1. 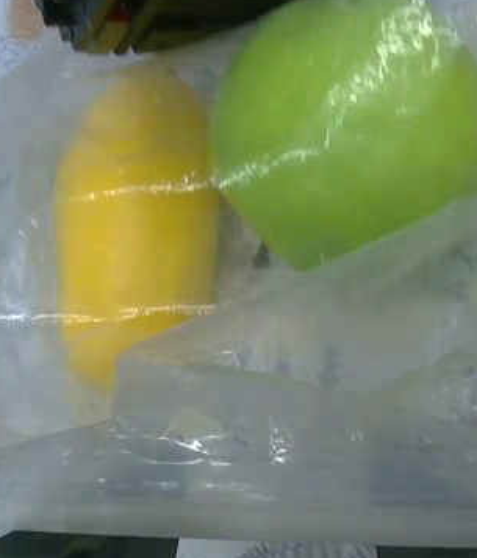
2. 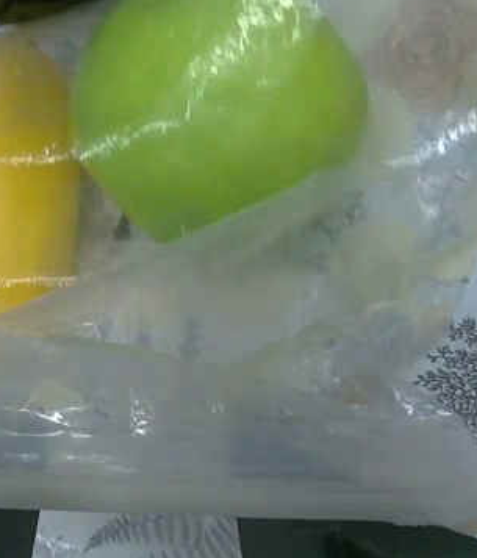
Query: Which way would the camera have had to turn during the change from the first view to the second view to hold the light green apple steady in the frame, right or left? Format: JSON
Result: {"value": "left"}
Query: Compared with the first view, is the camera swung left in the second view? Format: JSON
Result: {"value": "no"}
